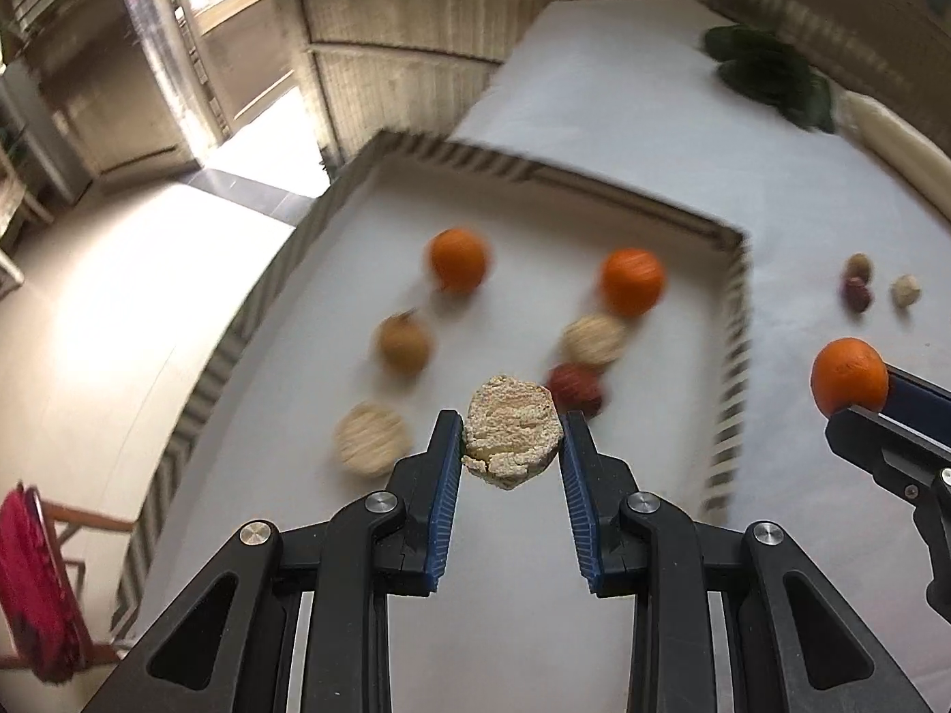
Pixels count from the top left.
The striped-rim box at (x=739, y=344) stays where it is. Does the red date at (x=572, y=385) need to be moved left or right to reach it?
Answer:
right
Looking at the picture, would you say the striped-rim box at (x=739, y=344) is left or right of the brown fruit at (x=403, y=341)?
Answer:
right
Please say whether the brown fruit at (x=403, y=341) is too wide for gripper fingers that open to 0.44 inches. (Y/N)
Answer:
Y
